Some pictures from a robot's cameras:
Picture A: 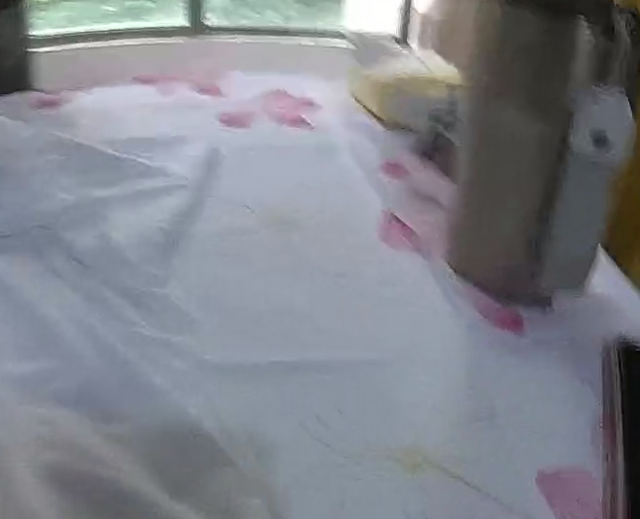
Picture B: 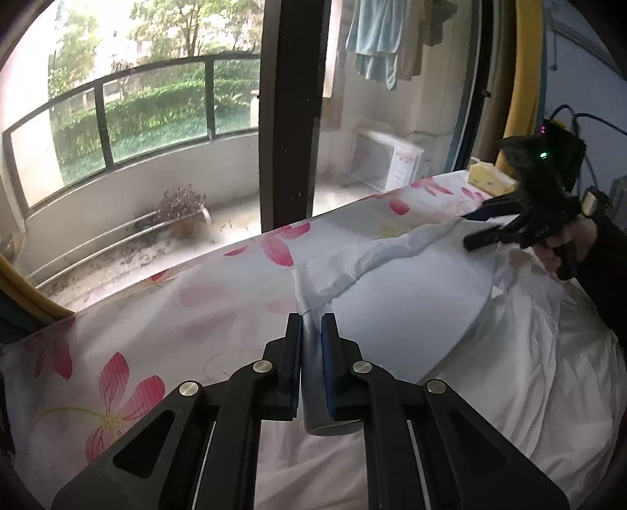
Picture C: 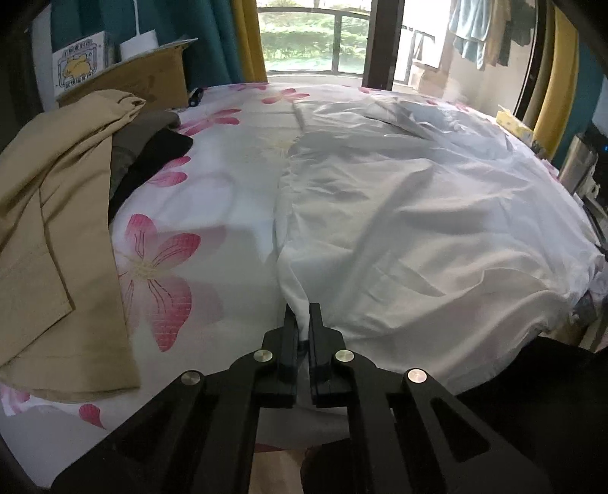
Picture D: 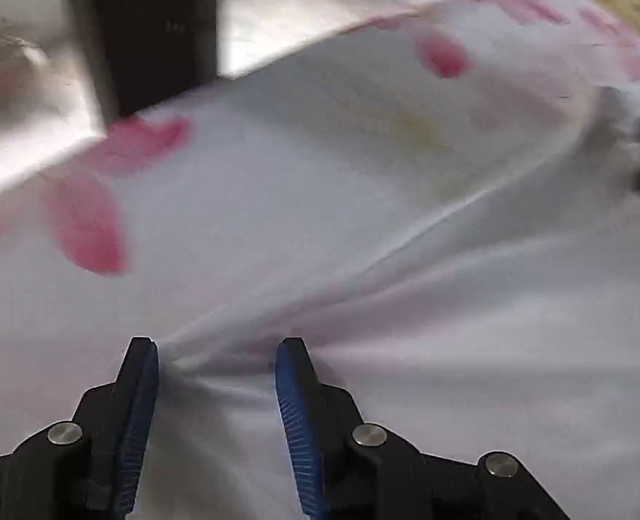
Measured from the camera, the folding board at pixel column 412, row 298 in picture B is 6.6 inches away.
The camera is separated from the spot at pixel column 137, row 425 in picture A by 7.7 inches.
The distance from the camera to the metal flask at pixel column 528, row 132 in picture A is 9.9 inches.
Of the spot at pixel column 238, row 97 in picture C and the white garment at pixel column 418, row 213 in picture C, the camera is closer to the white garment at pixel column 418, row 213 in picture C.
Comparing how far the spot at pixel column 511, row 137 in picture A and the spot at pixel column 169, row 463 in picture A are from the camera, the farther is the spot at pixel column 511, row 137 in picture A.
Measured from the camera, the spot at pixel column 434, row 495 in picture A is 7.4 inches away.
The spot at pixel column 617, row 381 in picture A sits 9.4 inches from the camera.
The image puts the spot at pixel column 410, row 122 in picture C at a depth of 10.2 inches.
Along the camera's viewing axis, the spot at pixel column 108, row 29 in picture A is 73.9 inches out.
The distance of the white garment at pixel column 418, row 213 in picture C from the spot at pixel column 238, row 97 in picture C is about 14.9 inches.
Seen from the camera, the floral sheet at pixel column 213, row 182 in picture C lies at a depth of 7.7 inches.
